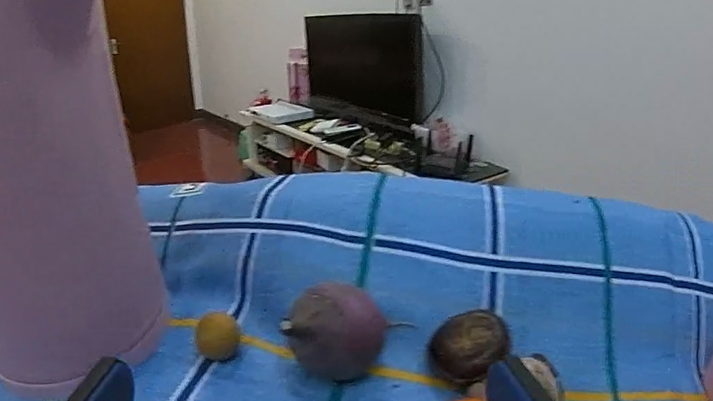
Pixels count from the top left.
**At which pixel can you see a dark round fruit, and how far away, in millimetres?**
(x=470, y=344), 200 millimeters

**Find the blue checked cloth and give the pixel.**
(x=529, y=265)

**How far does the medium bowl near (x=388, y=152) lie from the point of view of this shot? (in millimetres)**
no medium bowl in view

**Find a small brown fruit. Give the pixel, then the depth in millimetres.**
(x=216, y=335), 227 millimeters

